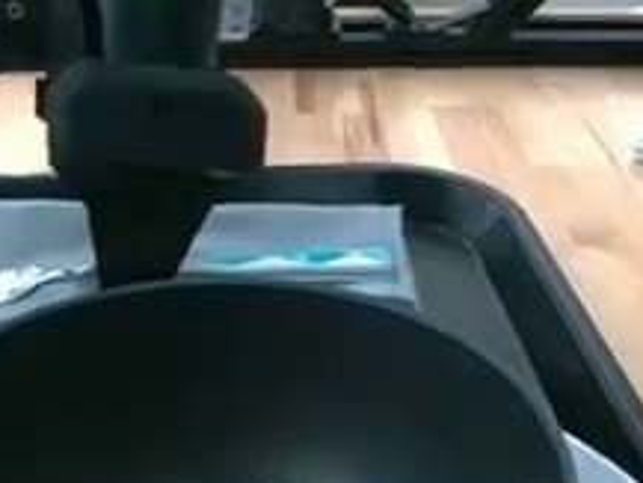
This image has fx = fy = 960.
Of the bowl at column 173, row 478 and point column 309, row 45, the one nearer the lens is the bowl at column 173, row 478.
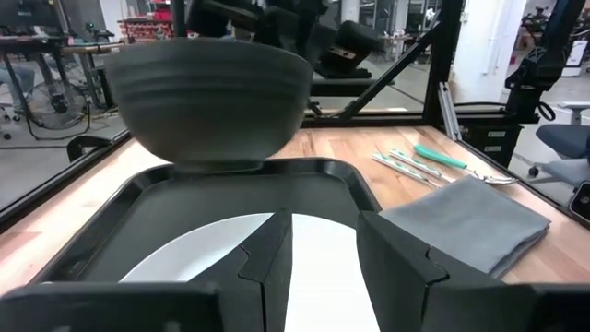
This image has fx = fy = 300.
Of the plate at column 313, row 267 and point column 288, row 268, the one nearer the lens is point column 288, row 268.
